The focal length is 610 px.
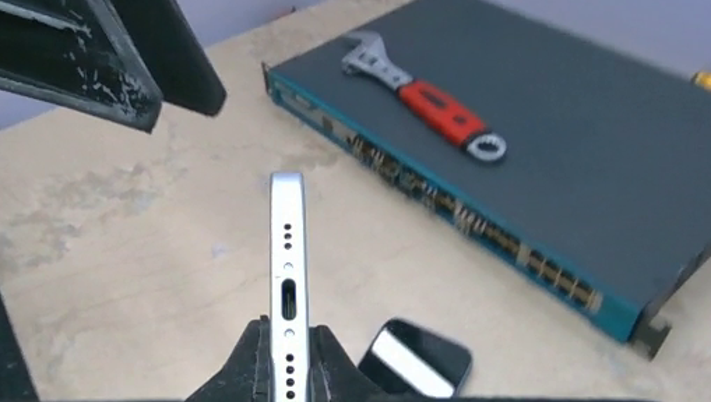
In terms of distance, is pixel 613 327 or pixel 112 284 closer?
pixel 613 327

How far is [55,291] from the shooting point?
1.678 feet

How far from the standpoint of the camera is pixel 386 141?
22.62 inches

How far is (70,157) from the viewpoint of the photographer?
0.646m

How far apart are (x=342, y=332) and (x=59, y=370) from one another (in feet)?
0.734

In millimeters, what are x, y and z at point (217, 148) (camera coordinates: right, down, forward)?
(-151, -57, 647)

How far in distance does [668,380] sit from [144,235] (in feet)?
1.448

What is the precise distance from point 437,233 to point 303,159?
0.545 ft

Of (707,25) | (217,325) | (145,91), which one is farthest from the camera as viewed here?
(707,25)

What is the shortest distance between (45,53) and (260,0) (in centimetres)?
71.1

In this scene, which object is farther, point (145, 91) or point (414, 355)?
point (414, 355)

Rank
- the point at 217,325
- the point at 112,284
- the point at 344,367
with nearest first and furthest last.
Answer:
the point at 344,367 < the point at 217,325 < the point at 112,284

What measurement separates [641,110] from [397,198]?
0.798ft

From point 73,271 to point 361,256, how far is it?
259 mm

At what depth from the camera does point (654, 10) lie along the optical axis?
0.680 m

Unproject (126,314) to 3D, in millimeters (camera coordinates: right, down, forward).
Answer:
(-192, 95, 492)

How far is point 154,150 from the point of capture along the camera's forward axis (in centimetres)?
64.8

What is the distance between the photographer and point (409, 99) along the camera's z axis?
60.0cm

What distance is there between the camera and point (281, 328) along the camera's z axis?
0.117 metres

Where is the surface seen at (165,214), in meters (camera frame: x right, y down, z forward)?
(-0.186, 0.013, 0.577)

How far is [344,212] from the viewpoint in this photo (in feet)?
1.868

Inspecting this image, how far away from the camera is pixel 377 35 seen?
688 mm
